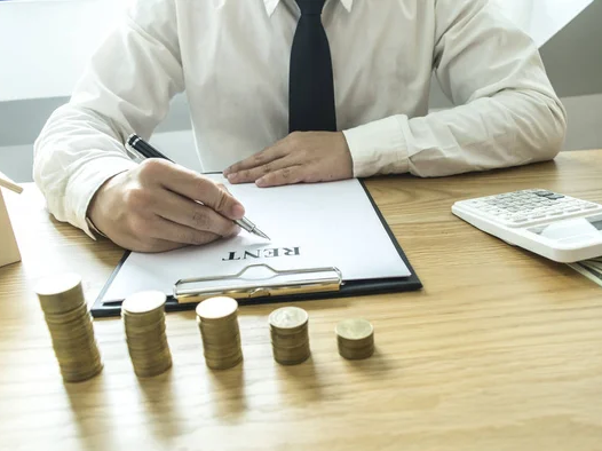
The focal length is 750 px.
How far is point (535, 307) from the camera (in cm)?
47.2
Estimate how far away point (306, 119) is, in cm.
80.7
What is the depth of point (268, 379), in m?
0.42
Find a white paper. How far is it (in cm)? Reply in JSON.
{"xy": [291, 244], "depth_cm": 56.2}
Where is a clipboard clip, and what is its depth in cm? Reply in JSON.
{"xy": [259, 284], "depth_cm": 49.5}
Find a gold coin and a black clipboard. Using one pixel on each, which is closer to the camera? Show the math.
Gold coin: at (60, 293), depth ≈ 41.2 cm
Black clipboard: at (303, 297), depth ≈ 49.3 cm
Compare the depths: 41.2 < 49.3
Closer: gold coin
